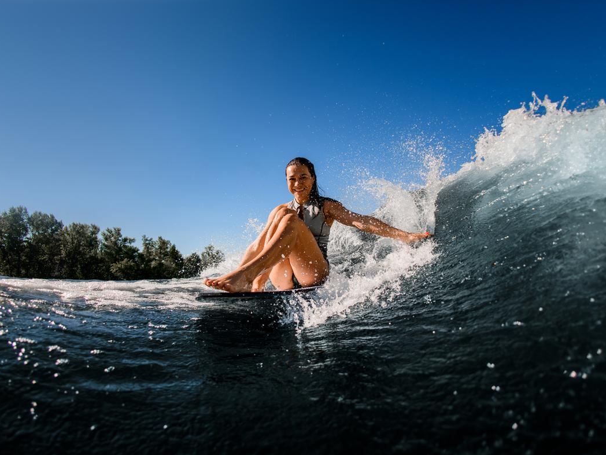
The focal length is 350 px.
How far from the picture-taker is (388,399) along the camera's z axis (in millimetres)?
1510

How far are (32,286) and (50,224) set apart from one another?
42986 mm

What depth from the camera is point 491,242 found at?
3.04 meters

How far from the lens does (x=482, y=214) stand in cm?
395

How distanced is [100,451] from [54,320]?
177 cm

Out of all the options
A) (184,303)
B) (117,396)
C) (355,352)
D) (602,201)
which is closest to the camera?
(117,396)

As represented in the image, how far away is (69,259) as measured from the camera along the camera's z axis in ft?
114

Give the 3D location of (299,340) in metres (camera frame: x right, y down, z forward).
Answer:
(-0.03, 0.80, 2.50)

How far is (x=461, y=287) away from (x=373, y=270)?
1714 mm

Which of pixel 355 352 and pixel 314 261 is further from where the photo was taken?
pixel 314 261

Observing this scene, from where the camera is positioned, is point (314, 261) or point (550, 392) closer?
point (550, 392)

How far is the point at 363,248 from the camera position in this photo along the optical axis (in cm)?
681

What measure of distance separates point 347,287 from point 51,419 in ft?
8.54

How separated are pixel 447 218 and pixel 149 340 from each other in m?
3.97

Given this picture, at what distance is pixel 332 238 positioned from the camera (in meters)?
9.00

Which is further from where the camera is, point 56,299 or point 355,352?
point 56,299

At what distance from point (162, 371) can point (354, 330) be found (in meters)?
1.26

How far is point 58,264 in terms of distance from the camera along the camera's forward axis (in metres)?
35.4

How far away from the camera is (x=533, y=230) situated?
2.70 m

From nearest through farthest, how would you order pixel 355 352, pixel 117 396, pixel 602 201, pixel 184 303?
pixel 117 396
pixel 355 352
pixel 602 201
pixel 184 303

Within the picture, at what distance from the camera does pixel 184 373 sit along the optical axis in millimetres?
2022

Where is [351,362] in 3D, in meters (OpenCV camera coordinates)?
(0.27, 0.74, 1.95)

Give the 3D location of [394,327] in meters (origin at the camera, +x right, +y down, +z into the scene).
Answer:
(0.60, 0.66, 2.32)
